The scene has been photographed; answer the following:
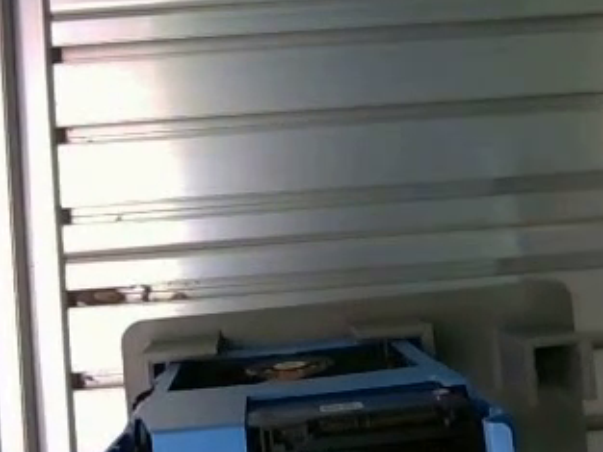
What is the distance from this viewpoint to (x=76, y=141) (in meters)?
0.373

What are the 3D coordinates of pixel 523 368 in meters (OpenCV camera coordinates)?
(0.097, 0.062, 0.339)

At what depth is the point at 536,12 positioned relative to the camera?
382mm

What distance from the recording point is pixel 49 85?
14.51 inches

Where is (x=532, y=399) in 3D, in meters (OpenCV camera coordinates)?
(0.100, 0.075, 0.336)

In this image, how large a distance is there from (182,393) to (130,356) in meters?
0.112

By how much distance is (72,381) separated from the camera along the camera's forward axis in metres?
0.370

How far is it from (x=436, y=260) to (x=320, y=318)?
2.52 inches

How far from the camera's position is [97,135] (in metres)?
0.372

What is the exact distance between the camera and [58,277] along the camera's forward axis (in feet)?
1.203

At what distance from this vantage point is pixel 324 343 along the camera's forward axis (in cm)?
35.6

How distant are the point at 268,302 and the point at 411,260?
73 mm

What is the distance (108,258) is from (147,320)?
3.6cm

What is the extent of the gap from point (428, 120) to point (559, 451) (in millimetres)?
174

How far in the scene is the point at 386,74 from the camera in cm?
37.7

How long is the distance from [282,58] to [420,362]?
0.169m

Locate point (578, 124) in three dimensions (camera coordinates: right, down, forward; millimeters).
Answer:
(139, -51, 383)

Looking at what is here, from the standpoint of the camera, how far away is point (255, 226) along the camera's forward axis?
37.4cm
